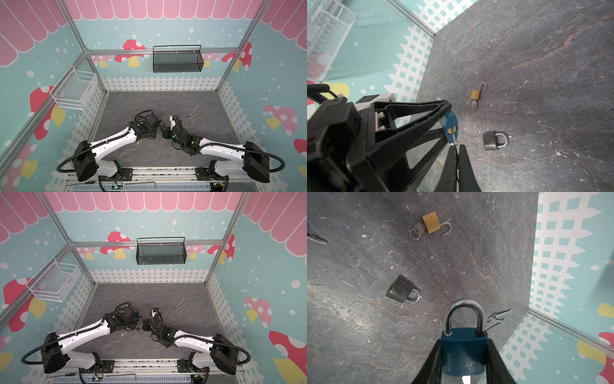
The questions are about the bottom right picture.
Can you tell how far the surface at (338,256) is from the camera? No need to be exact. Reply in plain English.
Close to 13 cm.
How far is the surface at (360,231) from me, looking through this camera? No need to be exact. Reply in plain English.
Depth: 13 cm.
How far from the camera would you say the brass-yellow padlock at (431,222) is? No need to be exact. Reply in plain English.
Depth: 17 cm.
Depth of the blue padlock at (463,358) from the viewer? No need to be exact. Reply in plain English.
About 8 cm from the camera.
I'd like the distance from the camera to the pebbled black padlock at (399,290). No need to be exact. Reply in plain English.
Its depth is about 17 cm.
For this image, is the camera closer to the surface at (511,335) or not, when compared with the surface at (574,254)?
No
Quick sanity check: the surface at (397,219) more than 37 cm out from the camera?
No
Between the blue padlock at (463,358) and the surface at (395,314), what's the distance? No need to be exact. Reply in plain English.
Close to 16 cm.
